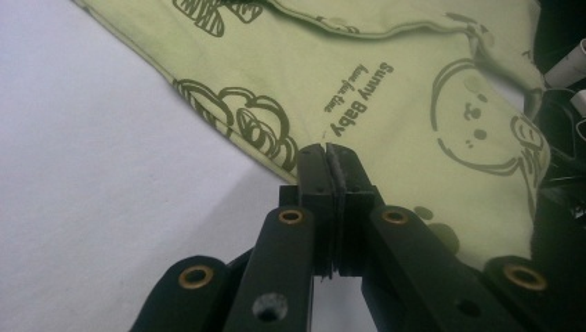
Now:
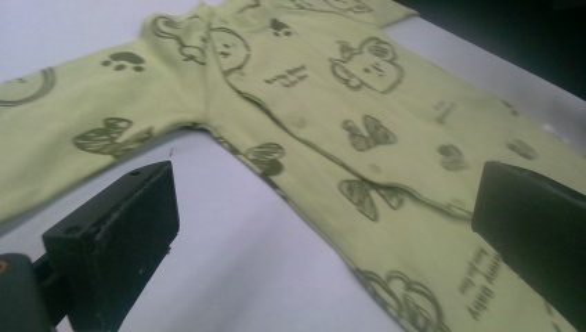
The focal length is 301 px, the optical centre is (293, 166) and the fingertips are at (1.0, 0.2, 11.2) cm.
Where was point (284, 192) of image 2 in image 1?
[84, 2]
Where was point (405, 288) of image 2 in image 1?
[247, 104]
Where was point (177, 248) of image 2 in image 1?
out of view
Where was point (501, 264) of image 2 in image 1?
[382, 80]
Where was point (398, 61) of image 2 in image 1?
out of view
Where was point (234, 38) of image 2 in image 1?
out of view
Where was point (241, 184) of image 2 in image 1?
out of view
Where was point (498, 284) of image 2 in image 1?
[374, 99]
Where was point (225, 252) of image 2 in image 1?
out of view
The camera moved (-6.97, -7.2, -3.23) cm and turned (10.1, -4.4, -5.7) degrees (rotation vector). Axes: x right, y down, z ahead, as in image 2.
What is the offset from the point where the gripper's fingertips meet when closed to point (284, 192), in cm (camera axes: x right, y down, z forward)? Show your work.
In image 1: (84, 2)
Lens distortion: small
With the camera's turn undone = (84, 2) rotated by (-10.1, 4.4, 5.7) degrees = (143, 55)
Disparity in x = 143 - 284 = -141 px
Pixels from centre = 143 - 293 = -150 px
Depth = (focal length · move right - pixels from centre · move ahead) / disparity = (301 · (-6.97) - (-150) · (-3.23)) / (-141) = (-2097.97 - 484.5) / (-141) = -2582.47 / (-141) = 18.3 cm
Right of the camera = (x - centre x) · depth / focal length = (284 - 293) · 18.3 / 301 = -0.5 cm
Down from the camera = (y - centre y) · depth / focal length = (192 - 166) · 18.3 / 301 = 1.6 cm
Offset = (right, down, depth) - fingertips = (-0.5, 1.6, 18.3) - (1.0, 0.2, 11.2) = (-1.5, 1.4, 7.1) cm
Between the fingers? no
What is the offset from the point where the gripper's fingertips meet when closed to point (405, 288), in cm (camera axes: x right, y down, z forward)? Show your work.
In image 1: (247, 104)
Lens distortion: small
With the camera's turn undone = (247, 104) rotated by (-10.1, 4.4, 5.7) degrees = (275, 155)
Disparity in y = 155 - 288 = -133 px
Pixels from centre = 155 - 166 = -11 px
Depth = (focal length · move down - pixels from centre · move ahead) / disparity = (301 · (-7.2) - (-11) · (-3.23)) / (-133) = (-2167.2 - 35.53) / (-133) = -2202.73 / (-133) = 16.6 cm
Right of the camera = (x - centre x) · depth / focal length = (405 - 293) · 16.6 / 301 = 6.2 cm
Down from the camera = (y - centre y) · depth / focal length = (288 - 166) · 16.6 / 301 = 6.7 cm
Offset = (right, down, depth) - fingertips = (6.2, 6.7, 16.6) - (1.0, 0.2, 11.2) = (5.2, 6.5, 5.4) cm
Between the fingers? no
